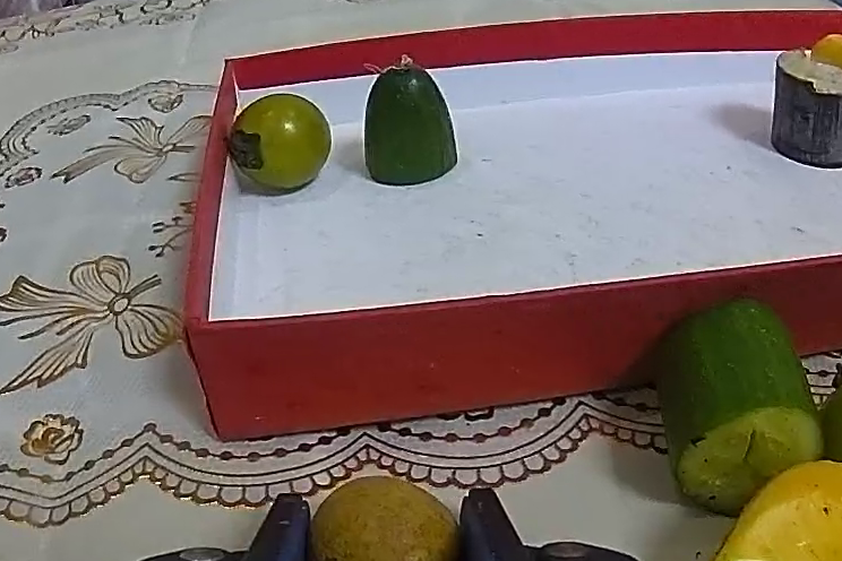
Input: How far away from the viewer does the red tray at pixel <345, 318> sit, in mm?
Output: 180 mm.
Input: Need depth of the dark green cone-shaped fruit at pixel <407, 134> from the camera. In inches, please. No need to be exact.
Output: 11 in.
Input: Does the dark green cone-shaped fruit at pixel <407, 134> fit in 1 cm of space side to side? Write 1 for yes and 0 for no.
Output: 0
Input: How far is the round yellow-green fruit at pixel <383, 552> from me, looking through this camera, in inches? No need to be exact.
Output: 5 in.
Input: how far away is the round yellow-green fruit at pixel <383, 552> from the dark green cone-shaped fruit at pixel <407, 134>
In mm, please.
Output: 180 mm.
